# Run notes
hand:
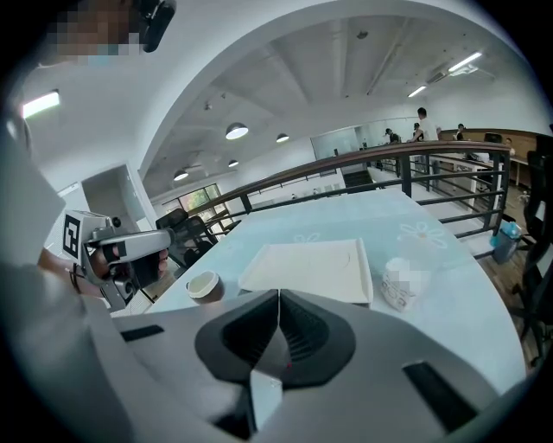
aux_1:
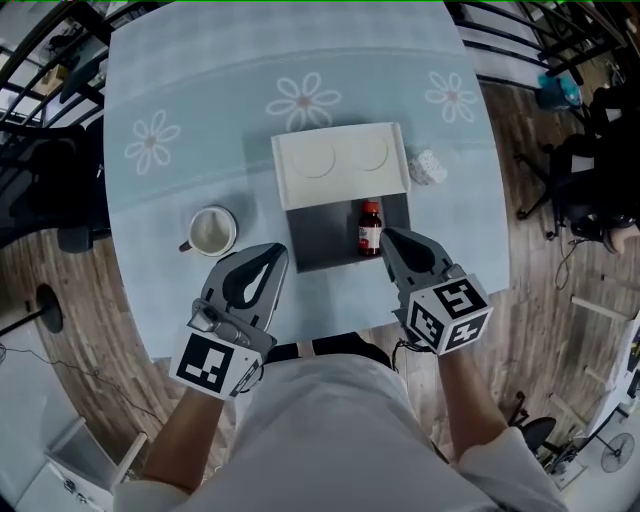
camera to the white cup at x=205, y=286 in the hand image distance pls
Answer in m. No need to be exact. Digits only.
0.3

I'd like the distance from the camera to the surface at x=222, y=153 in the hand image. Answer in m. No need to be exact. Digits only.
5.6

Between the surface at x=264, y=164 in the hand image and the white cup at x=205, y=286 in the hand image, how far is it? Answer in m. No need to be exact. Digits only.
6.5

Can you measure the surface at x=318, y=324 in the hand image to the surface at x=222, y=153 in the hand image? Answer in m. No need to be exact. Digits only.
7.0

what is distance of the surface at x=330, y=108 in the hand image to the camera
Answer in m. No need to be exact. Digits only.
4.1

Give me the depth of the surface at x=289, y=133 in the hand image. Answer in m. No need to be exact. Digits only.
5.3

